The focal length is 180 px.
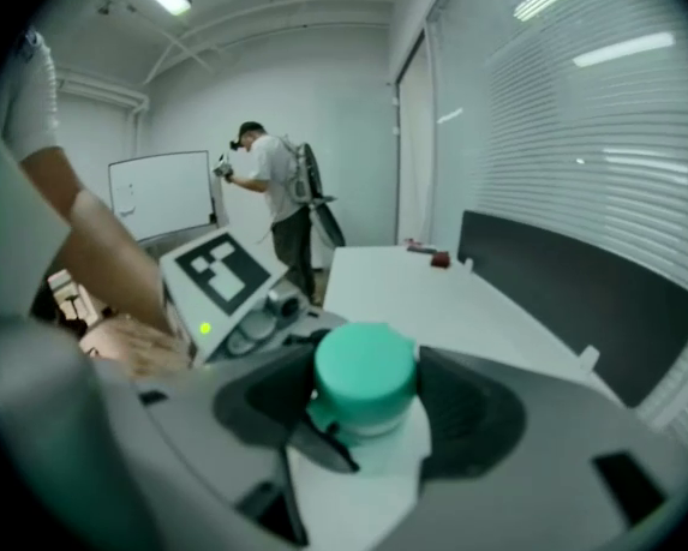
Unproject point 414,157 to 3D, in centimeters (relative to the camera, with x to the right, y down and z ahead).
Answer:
(89.9, -152.4, 193.6)

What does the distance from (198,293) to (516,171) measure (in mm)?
773

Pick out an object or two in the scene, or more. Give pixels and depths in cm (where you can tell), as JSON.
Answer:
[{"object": "lid", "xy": [362, 370], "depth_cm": 8.7}, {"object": "whiteboard", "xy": [159, 195]}]

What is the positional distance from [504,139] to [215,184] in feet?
10.04

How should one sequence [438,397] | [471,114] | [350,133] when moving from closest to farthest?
[438,397]
[471,114]
[350,133]

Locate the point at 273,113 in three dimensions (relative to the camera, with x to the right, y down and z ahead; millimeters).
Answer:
(-952, -2010, 1711)

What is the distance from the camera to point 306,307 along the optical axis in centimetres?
17.2

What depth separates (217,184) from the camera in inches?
83.01

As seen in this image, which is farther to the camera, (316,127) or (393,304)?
(316,127)

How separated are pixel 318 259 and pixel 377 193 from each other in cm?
114.3

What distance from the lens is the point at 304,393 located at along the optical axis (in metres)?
0.09

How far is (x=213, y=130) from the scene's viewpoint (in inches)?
69.89

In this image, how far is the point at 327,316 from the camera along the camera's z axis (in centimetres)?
17.7

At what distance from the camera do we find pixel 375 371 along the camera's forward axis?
86 mm

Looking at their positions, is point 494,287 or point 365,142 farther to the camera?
point 365,142

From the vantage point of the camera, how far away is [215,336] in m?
0.09

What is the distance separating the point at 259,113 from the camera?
1.71 meters

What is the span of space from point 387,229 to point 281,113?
2.01 meters
